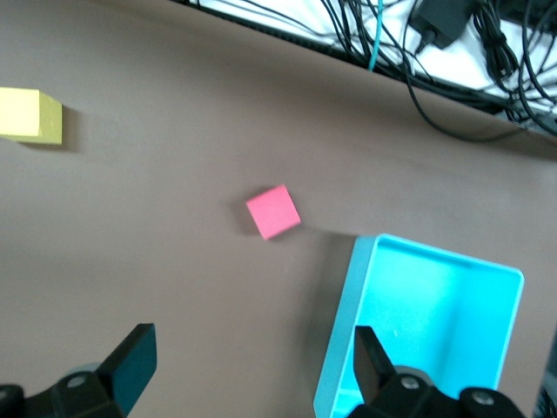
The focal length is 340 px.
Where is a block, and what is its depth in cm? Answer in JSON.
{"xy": [273, 211], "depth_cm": 49.0}
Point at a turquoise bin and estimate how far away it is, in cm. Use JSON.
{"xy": [439, 308], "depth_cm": 58.9}
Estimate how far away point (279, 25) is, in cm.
55.0
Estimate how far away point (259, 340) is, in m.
0.547
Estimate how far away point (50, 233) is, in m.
0.501
